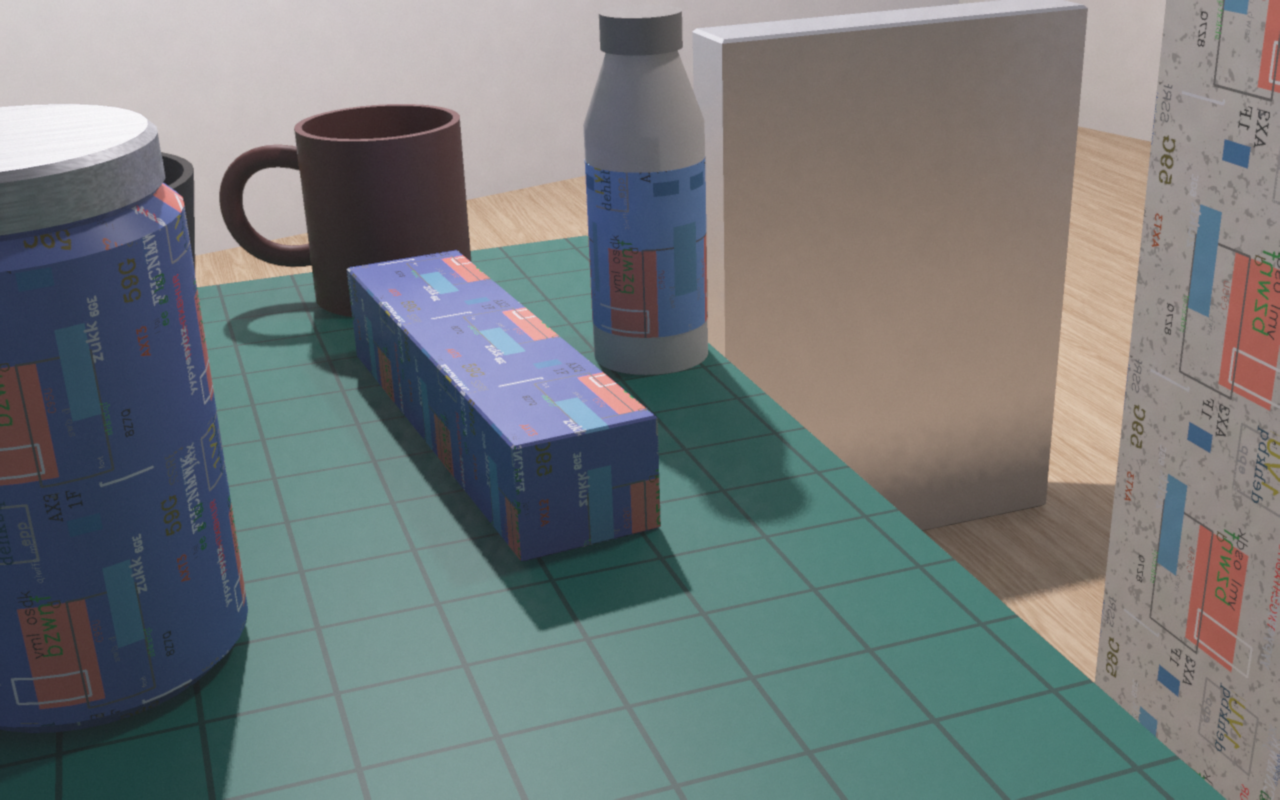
From the camera's viewpoint, the farther of the box at 507,405 and the bottle at 646,197 is the bottle.
The segment joining the point at 360,221 and the point at 363,342 has a length of 0.067 m.
The mug at 361,192 sits 0.610 m from the camera.
From the lens, the point at 907,721 is about 0.357 m away.
